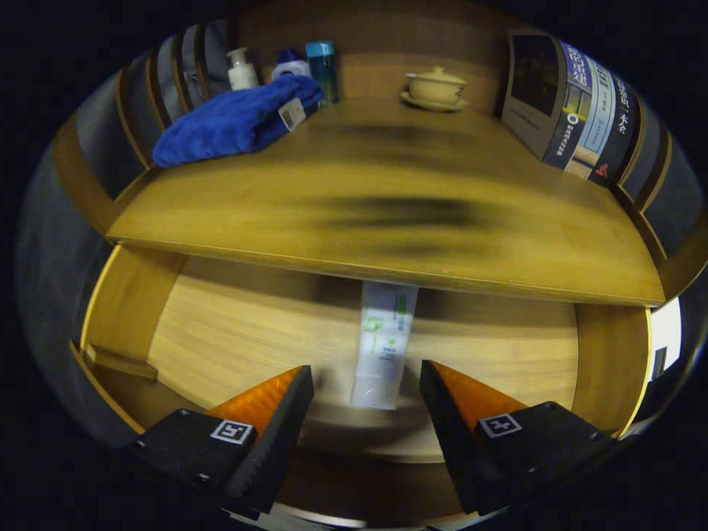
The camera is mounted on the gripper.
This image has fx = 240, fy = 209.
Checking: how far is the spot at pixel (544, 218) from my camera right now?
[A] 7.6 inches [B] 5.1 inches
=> [B] 5.1 inches
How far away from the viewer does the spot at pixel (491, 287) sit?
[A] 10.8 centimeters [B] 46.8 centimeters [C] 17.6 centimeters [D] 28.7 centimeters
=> [A] 10.8 centimeters
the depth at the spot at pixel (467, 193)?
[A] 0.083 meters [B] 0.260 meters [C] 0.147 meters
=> [C] 0.147 meters
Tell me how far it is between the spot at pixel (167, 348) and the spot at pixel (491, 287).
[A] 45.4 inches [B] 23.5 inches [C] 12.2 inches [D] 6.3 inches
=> [C] 12.2 inches
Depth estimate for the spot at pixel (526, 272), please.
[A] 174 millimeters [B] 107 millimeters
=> [B] 107 millimeters
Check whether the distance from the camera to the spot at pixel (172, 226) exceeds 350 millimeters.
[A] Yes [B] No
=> [B] No
